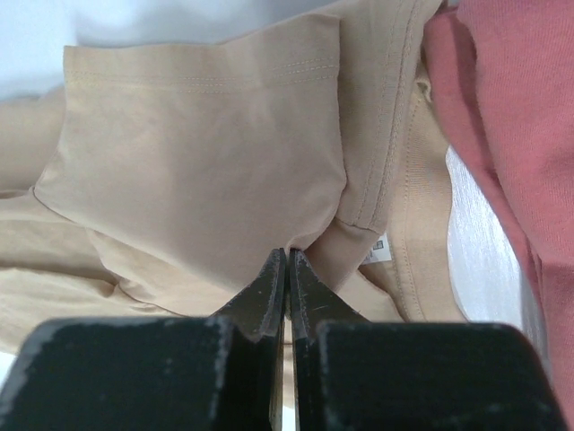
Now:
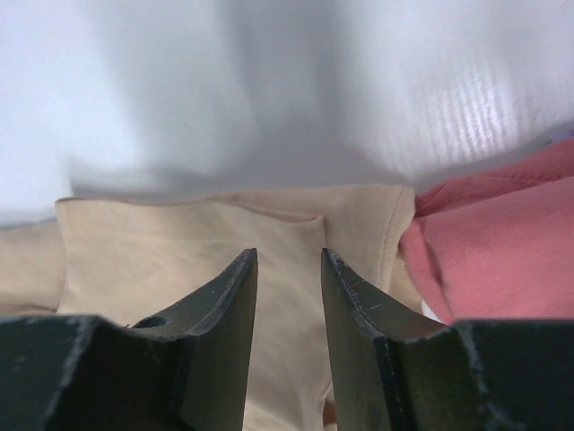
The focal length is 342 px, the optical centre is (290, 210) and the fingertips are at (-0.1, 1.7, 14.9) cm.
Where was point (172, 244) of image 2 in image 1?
[171, 93]
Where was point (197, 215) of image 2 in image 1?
[202, 56]
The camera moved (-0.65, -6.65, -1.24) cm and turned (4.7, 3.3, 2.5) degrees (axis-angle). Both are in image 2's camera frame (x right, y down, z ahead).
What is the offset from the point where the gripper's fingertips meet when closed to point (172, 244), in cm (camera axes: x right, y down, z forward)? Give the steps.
Same point in image 1: (171, 93)
Lens distortion: small
Corrected for the turn = (171, 93) rotated by (-4.7, -3.3, -2.5) degrees = (147, 127)
Shift in y = 127 - 244 = -117 px
Pixels from centre = 127 - 210 = -83 px
Depth = (focal length · move down - pixels from centre · move ahead) / shift = (342 · (-6.65) - (-83) · (-1.24)) / (-117) = (-2274.3 - 102.92) / (-117) = -2377.22 / (-117) = 20.3 cm
Right of the camera = (x - centre x) · depth / focal length = (172 - 290) · 20.3 / 342 = -7.0 cm
Down from the camera = (y - centre y) · depth / focal length = (244 - 210) · 20.3 / 342 = 2.0 cm
From the fingertips = (right, down, depth) - fingertips = (-7.0, 2.0, 20.3) - (-0.1, 1.7, 14.9) = (-6.9, 0.3, 5.4) cm
Is that point where the fingertips would close? no
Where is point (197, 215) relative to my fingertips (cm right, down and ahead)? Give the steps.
Same point in image 1: (202, 56)
Lens distortion: small
Corrected for the turn = (202, 56) rotated by (-4.7, -3.3, -2.5) degrees = (178, 91)
Shift in y = 91 - 215 = -124 px
Pixels from centre = 91 - 210 = -119 px
Depth = (focal length · move down - pixels from centre · move ahead) / shift = (342 · (-6.65) - (-119) · (-1.24)) / (-124) = (-2274.3 - 147.56) / (-124) = -2421.86 / (-124) = 19.5 cm
Right of the camera = (x - centre x) · depth / focal length = (197 - 290) · 19.5 / 342 = -5.3 cm
Down from the camera = (y - centre y) · depth / focal length = (215 - 210) · 19.5 / 342 = 0.3 cm
From the fingertips = (right, down, depth) - fingertips = (-5.3, 0.3, 19.5) - (-0.1, 1.7, 14.9) = (-5.2, -1.4, 4.6) cm
Is that point where the fingertips would close? no
